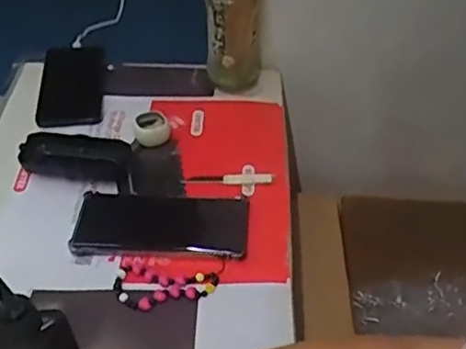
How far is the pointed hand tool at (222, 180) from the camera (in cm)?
63.7
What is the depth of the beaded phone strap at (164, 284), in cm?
53.3
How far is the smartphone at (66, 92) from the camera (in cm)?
72.4
